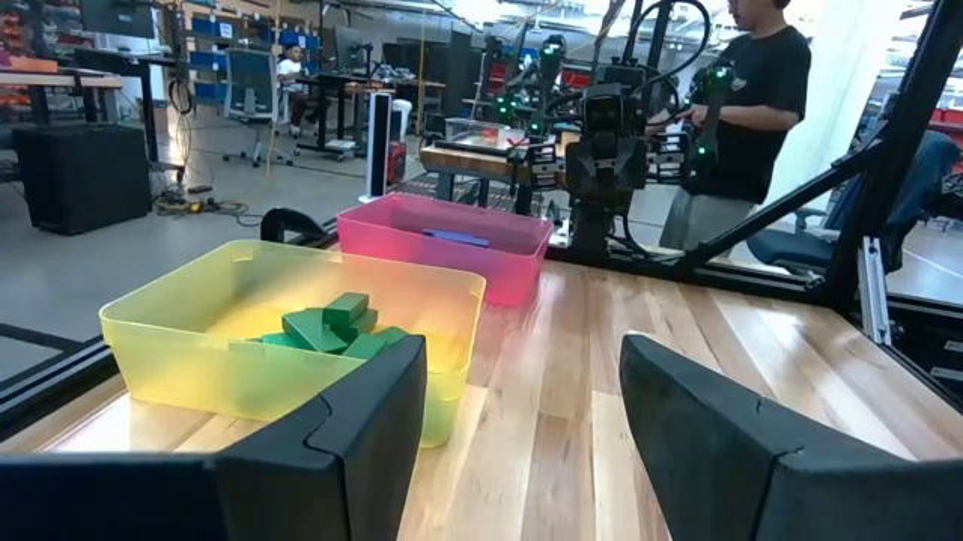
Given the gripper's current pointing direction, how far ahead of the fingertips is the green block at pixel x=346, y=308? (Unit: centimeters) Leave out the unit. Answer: 29.0
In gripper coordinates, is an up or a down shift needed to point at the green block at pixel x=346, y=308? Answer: down
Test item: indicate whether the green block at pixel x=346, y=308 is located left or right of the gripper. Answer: left
